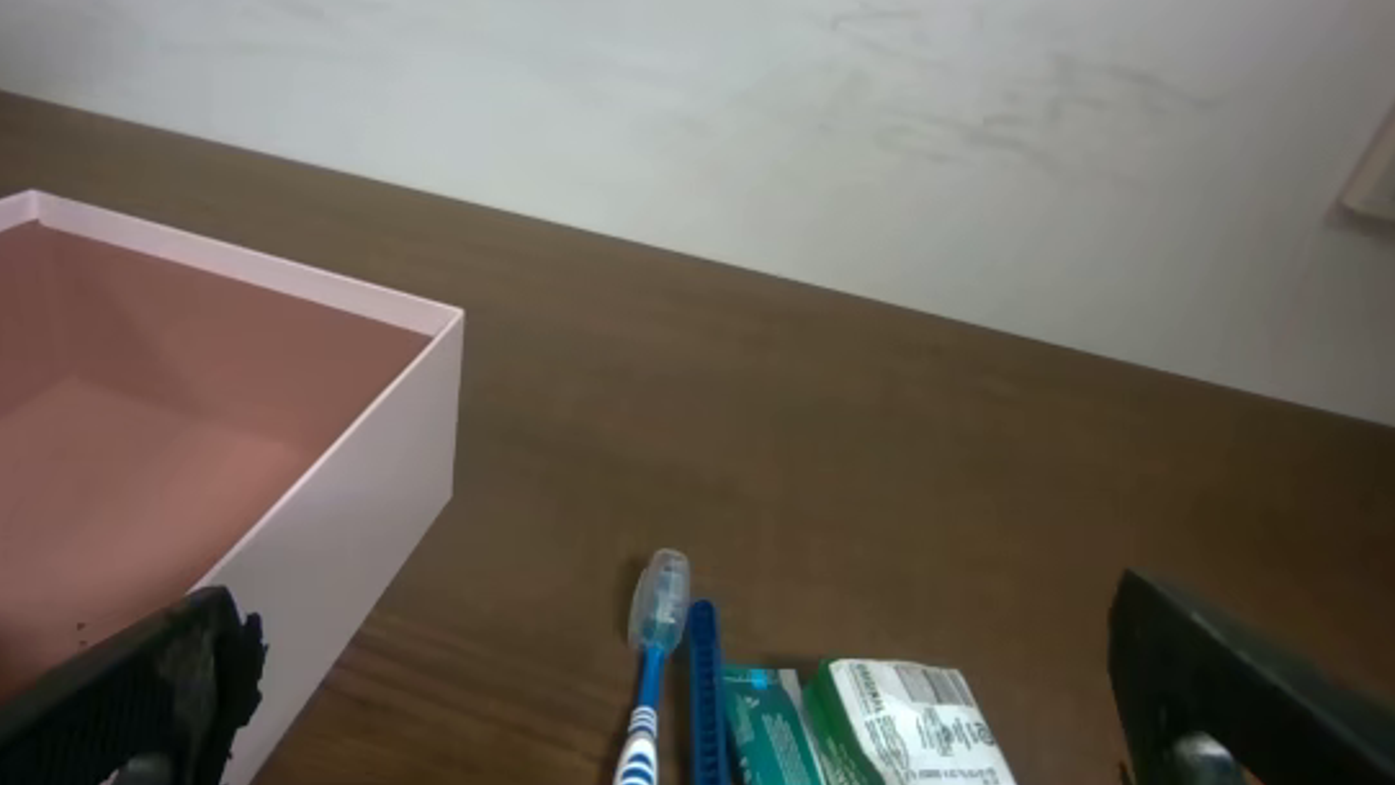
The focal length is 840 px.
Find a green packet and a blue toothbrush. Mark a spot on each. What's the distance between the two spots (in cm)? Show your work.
Green packet: pixel (760, 691), depth ≈ 29.3 cm
Blue toothbrush: pixel (662, 588), depth ≈ 31.1 cm
Offset in the image plane ≈ 4.6 cm
Depth offset = 31.1 − 29.3 = 1.8 cm
Straight-line distance = √(offset in the image plane² + depth offset²) = √(4.6² + 1.8²) = 4.9 cm
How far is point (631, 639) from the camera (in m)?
0.310
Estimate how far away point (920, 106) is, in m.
0.557
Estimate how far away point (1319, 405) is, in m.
0.595
